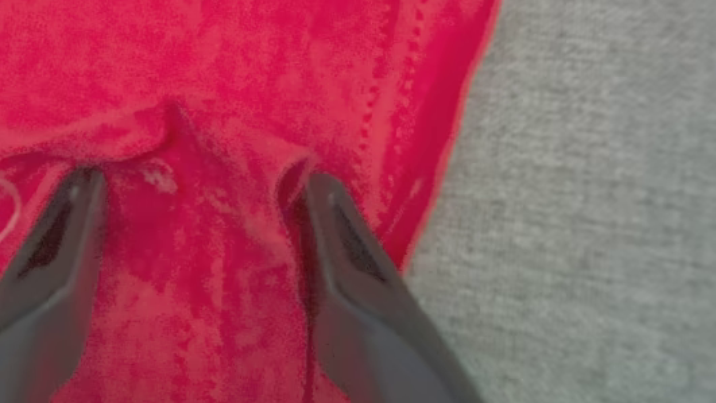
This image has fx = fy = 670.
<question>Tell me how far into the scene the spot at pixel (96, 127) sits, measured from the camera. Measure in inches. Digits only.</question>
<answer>4.1</answer>
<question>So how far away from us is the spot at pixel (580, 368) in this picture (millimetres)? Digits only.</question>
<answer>101</answer>
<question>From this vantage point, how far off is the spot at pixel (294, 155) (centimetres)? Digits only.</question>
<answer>10.3</answer>
